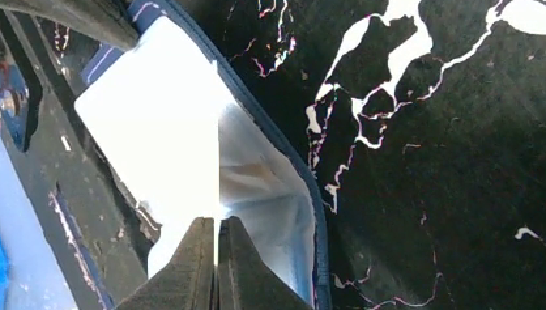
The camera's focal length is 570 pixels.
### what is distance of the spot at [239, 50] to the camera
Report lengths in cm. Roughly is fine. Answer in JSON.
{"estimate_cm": 18}

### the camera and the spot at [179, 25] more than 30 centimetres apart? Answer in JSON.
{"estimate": false}

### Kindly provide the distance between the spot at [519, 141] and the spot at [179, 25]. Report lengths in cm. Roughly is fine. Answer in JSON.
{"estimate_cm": 9}

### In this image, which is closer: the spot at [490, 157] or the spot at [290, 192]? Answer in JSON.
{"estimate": "spot at [490, 157]"}

